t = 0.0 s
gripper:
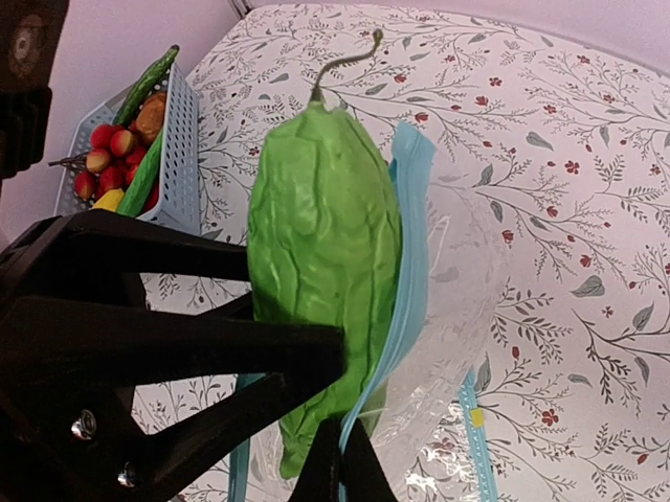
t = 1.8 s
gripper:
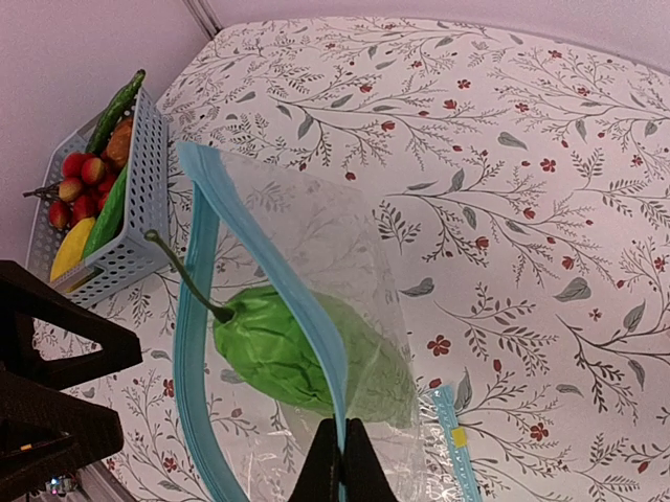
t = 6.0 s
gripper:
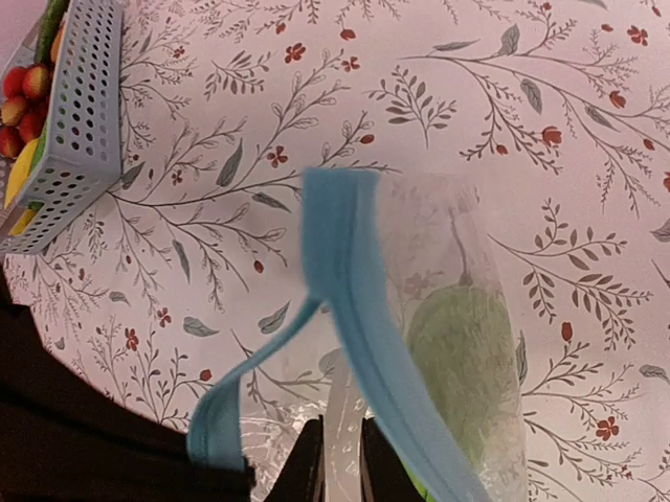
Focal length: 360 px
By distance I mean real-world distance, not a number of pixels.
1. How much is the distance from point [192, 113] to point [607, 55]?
Close to 292mm.
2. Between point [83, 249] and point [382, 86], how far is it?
That's roughly 299mm.
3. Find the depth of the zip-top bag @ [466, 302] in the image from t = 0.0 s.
281mm, roughly.
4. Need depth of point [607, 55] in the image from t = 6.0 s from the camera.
Around 150mm.
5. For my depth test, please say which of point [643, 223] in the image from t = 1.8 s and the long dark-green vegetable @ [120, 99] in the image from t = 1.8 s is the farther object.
The long dark-green vegetable @ [120, 99] in the image from t = 1.8 s, it's more distant.
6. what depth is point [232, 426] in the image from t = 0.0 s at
Maybe 78mm.
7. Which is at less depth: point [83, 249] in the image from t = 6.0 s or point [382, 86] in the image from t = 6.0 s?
Point [382, 86] in the image from t = 6.0 s is nearer the lens.
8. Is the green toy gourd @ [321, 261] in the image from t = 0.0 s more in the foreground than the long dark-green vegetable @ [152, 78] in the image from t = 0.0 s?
Yes
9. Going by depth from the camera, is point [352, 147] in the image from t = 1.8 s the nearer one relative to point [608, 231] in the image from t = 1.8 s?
No
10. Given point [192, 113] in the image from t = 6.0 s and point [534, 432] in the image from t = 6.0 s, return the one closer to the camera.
Point [534, 432] in the image from t = 6.0 s sits closer.
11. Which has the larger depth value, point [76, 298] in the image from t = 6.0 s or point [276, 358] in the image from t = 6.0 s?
Point [76, 298] in the image from t = 6.0 s is more distant.
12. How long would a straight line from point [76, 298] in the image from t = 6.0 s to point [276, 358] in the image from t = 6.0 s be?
Estimated: 231mm.
